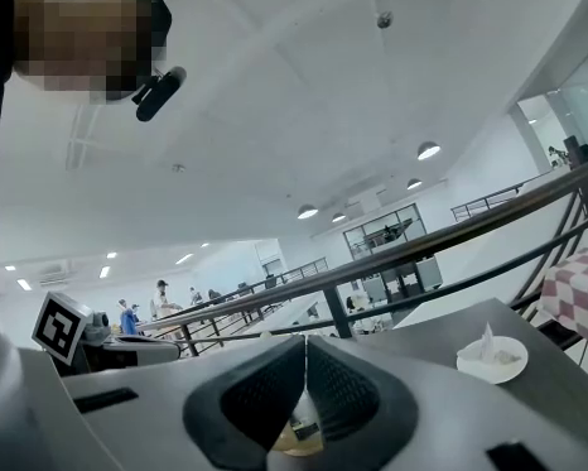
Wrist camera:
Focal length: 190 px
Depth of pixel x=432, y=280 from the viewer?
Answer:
Approx. 20.8ft
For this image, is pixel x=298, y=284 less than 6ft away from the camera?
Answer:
Yes
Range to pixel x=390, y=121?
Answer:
Approx. 12.2ft
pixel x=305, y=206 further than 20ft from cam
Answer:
No
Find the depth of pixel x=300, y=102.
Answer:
Approx. 9.6ft
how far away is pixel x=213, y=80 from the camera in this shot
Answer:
Approx. 6.8ft
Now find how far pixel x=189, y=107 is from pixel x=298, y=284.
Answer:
Approx. 9.7ft
